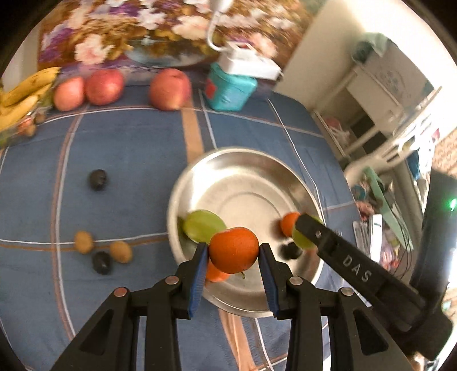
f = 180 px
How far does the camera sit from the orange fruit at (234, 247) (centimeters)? About 10.8 cm
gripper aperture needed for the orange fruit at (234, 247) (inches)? About 1.3 in
